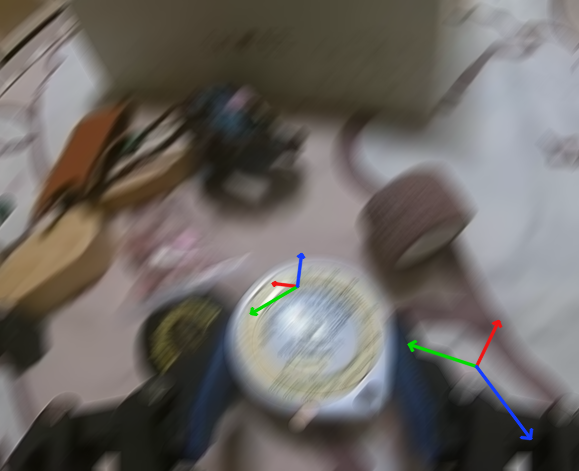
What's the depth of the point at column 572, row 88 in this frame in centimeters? Maybe 20.5cm.
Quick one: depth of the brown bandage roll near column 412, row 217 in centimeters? Looks like 12.4cm.
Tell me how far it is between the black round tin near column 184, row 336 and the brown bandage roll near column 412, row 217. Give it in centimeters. It's about 10.2cm.
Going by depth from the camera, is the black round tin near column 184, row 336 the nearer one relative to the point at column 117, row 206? yes
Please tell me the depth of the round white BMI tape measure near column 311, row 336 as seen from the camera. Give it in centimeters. Around 10.6cm.
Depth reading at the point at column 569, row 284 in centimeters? Estimated at 12.9cm.
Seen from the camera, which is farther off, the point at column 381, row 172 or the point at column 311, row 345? The point at column 381, row 172 is the more distant one.
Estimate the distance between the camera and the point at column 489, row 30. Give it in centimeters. 26.0cm, roughly.
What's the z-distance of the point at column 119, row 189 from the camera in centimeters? It's about 19.6cm away.
